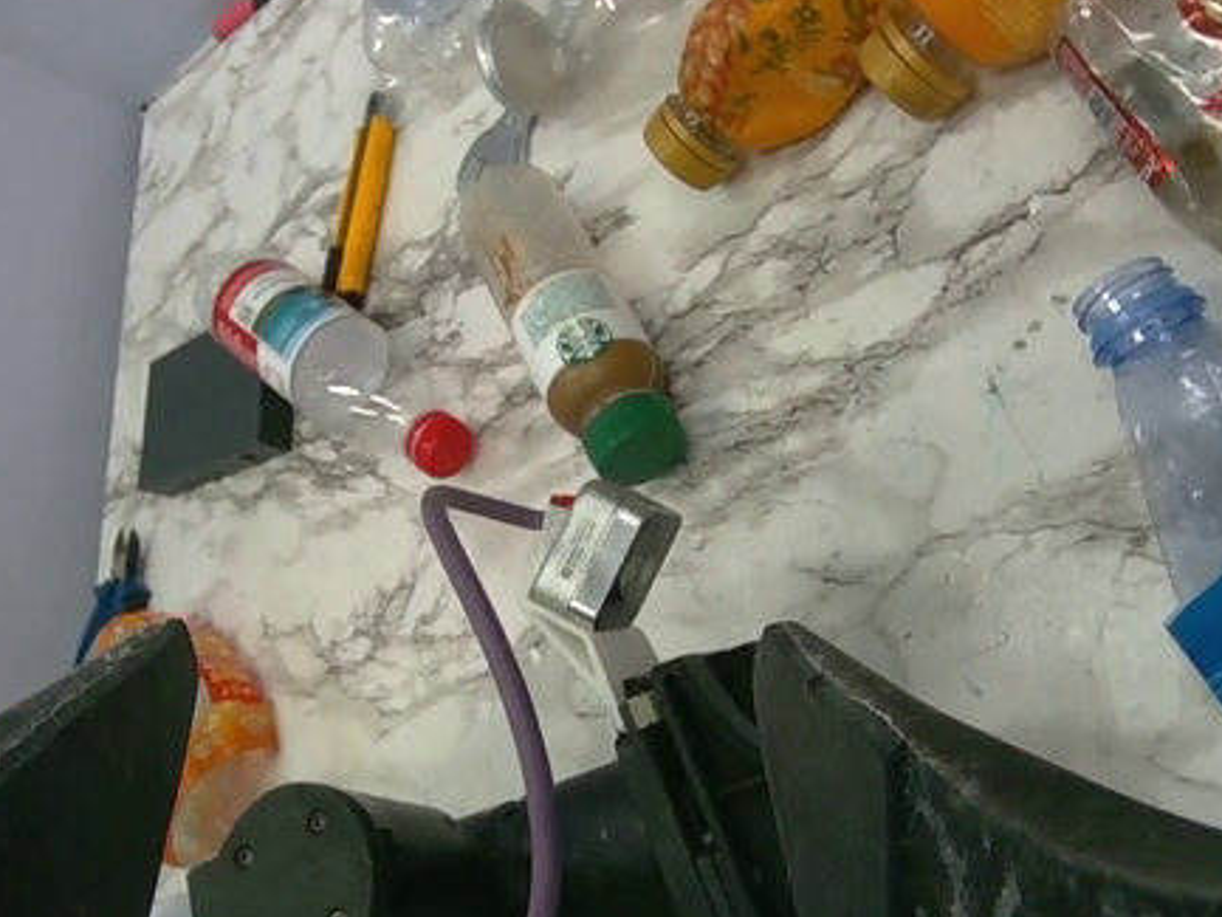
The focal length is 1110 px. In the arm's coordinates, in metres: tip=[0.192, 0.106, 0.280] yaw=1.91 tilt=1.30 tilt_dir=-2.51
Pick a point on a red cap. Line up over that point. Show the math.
Red cap: at (438, 444)
Going straight down, the gripper lands at: (1142, 756)
Error right in the image ≈ -0.282 m
Error up in the image ≈ 0.169 m
Image right, in the arm's axes = (cos(yaw), sin(yaw)) = (cos(1.91), sin(1.91)) = (-0.333, 0.943)
Image up, in the arm's axes = (-sin(yaw), cos(yaw)) = (-0.943, -0.333)
Move = error right × image right + error up × image up = -0.282 × (-0.333, 0.943) + 0.169 × (-0.943, -0.333) = (-0.065, -0.322) m
Target = tip + move = (0.192, 0.106) + (-0.065, -0.322) = (0.127, -0.216) m
Length of the move = √((-0.065)² + (-0.322)²) = 0.328 m
Lined up to begin with (within 0.02 m)? 0.328 ≥ 0.02, so no
